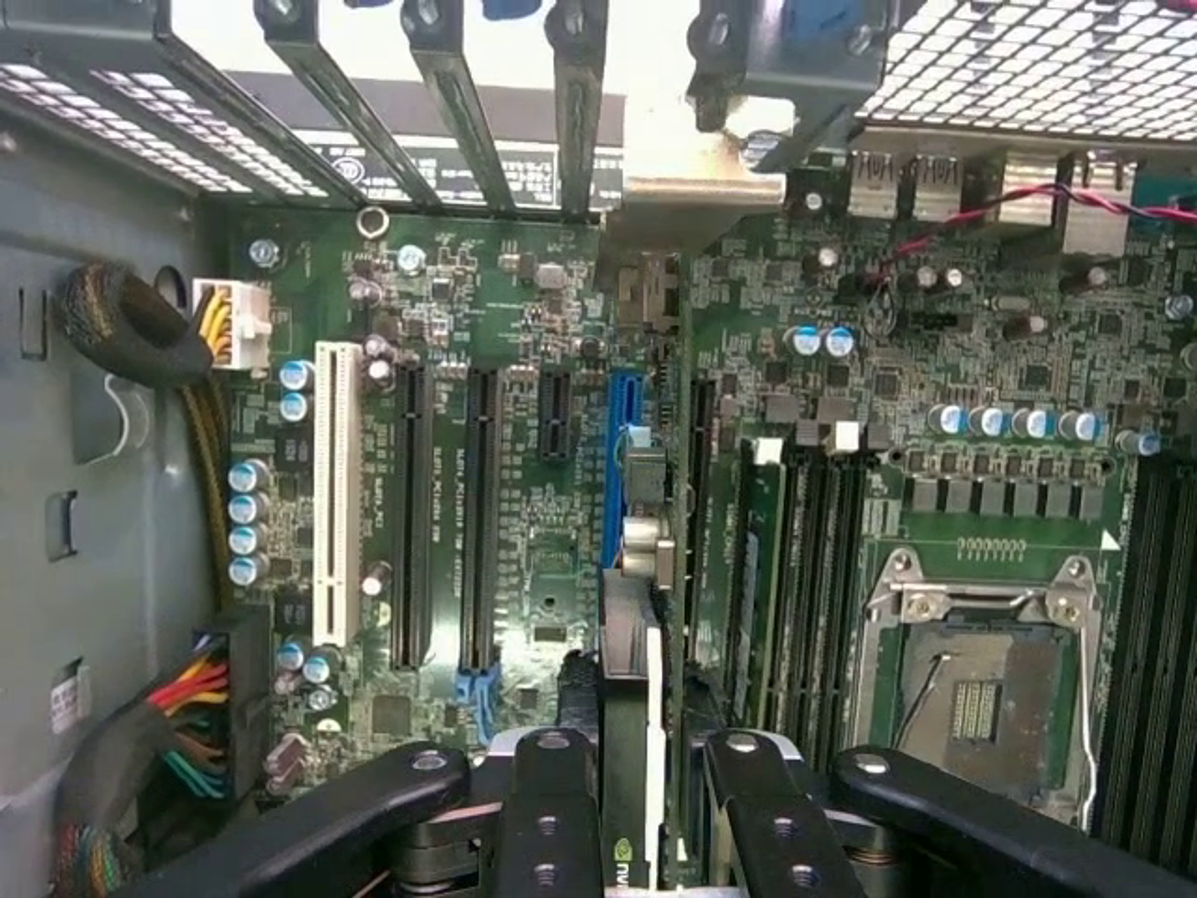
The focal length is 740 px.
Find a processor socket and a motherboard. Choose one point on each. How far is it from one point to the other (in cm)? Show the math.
Processor socket: pixel (973, 693), depth ≈ 23.0 cm
Motherboard: pixel (505, 300), depth ≈ 21.4 cm
Gap across the image ≈ 18.8 cm
Depth gap = 23.0 − 21.4 = 1.6 cm
Straight-line distance = √(gap across the image² + depth gap²) = √(18.8² + 1.6²) = 18.9 cm
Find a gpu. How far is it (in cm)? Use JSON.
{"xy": [633, 618], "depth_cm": 14.3}
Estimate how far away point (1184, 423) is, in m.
0.216
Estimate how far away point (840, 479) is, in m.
0.220
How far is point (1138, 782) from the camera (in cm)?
23.5
